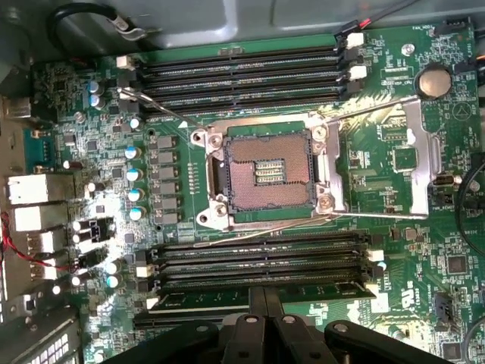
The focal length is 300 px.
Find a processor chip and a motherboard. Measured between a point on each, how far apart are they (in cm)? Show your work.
Processor chip: at (270, 171), depth ≈ 20.3 cm
Motherboard: at (319, 199), depth ≈ 19.8 cm
Gap across the image ≈ 3.7 cm
Depth gap = 20.3 − 19.8 = 0.5 cm
Total distance = √(gap across the image² + depth gap²) = √(3.7² + 0.5²) = 3.7 cm
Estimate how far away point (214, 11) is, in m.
0.176
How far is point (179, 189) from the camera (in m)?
0.207
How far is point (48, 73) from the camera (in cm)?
21.1
